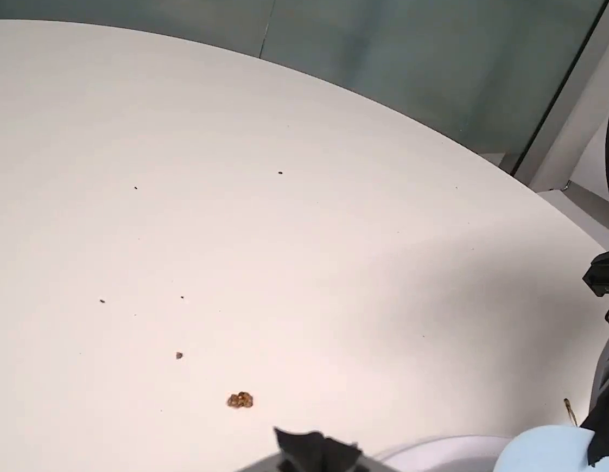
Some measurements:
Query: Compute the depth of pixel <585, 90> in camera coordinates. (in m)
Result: Roughly 1.78 m.
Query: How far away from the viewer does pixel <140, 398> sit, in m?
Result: Roughly 0.24 m.
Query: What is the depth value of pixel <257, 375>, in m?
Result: Roughly 0.27 m.
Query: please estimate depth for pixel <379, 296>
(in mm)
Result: Roughly 368 mm.
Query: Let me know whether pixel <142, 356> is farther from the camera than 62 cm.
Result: Nope.
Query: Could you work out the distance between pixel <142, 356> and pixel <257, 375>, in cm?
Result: Roughly 6 cm.
